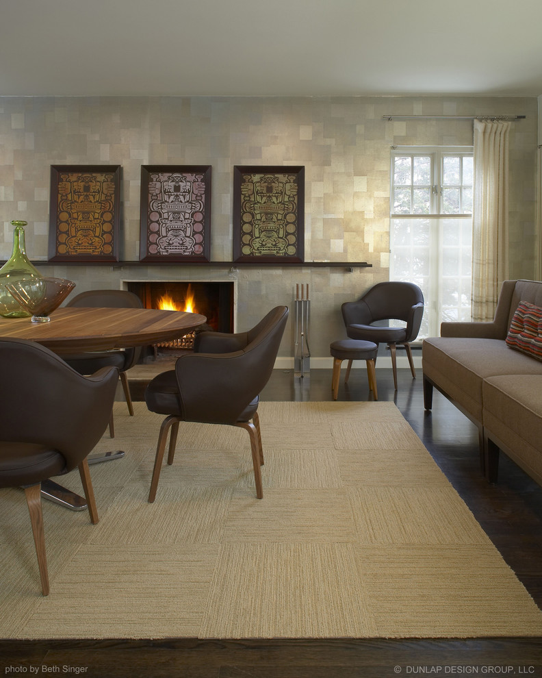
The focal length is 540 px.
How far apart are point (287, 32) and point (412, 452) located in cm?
308

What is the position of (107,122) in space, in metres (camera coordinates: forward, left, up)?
(5.44, 1.65, 2.18)

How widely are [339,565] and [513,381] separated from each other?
4.35ft

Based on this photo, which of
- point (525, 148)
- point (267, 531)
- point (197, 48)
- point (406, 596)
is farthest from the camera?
point (525, 148)

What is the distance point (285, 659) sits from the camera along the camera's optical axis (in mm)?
1477

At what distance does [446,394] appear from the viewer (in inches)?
137

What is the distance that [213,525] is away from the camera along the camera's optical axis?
2.22 metres

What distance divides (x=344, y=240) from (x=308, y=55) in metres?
1.77

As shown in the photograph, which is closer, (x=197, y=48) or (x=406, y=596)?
(x=406, y=596)

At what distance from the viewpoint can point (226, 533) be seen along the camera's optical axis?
7.07 feet

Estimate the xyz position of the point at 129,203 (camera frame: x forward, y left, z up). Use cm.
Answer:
(551, 144, 138)

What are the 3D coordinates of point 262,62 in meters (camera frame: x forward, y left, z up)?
(4.53, 0.07, 2.31)

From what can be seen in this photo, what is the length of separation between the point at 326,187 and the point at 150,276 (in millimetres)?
2007

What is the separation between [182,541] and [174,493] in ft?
1.52

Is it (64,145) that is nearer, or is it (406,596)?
(406,596)

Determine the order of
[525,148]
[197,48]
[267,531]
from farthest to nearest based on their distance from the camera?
[525,148], [197,48], [267,531]

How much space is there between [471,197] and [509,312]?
81.0 inches

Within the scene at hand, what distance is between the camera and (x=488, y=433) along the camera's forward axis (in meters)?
2.72

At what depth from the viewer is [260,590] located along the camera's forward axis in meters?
1.77

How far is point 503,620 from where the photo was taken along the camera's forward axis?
5.33 ft

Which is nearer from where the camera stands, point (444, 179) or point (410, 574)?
point (410, 574)

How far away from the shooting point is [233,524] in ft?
7.34

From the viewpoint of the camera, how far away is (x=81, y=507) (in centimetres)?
236
